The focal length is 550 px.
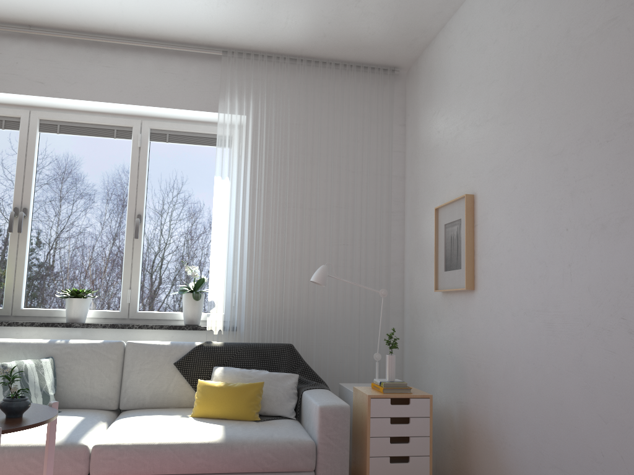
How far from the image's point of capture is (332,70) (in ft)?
13.2

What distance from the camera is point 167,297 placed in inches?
156

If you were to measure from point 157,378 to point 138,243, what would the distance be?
1.09m

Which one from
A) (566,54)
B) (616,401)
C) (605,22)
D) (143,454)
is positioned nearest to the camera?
(616,401)

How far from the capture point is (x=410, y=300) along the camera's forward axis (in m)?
3.91

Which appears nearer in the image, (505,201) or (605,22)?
(605,22)

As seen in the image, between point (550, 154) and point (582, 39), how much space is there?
0.46 meters

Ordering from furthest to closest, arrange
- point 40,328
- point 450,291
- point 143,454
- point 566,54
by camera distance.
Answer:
point 40,328
point 450,291
point 143,454
point 566,54

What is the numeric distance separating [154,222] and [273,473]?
6.93 feet

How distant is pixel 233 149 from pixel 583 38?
2.33 metres

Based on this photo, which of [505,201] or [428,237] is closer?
[505,201]

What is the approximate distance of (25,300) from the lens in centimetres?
379

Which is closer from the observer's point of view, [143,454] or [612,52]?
[612,52]

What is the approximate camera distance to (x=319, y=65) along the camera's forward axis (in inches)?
158

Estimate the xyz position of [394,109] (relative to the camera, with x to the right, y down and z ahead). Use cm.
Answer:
(59, -105, 418)

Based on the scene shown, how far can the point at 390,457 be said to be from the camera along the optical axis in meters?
3.07

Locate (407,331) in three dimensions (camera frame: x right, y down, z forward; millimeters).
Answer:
(648, 602, 3925)

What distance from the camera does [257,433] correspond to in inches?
107

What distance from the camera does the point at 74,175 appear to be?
3.94m

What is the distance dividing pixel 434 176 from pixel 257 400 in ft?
5.88

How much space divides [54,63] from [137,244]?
1.35 meters

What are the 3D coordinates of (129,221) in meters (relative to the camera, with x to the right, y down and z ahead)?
(-1.34, -0.19, 3.94)

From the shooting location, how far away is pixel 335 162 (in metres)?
3.98
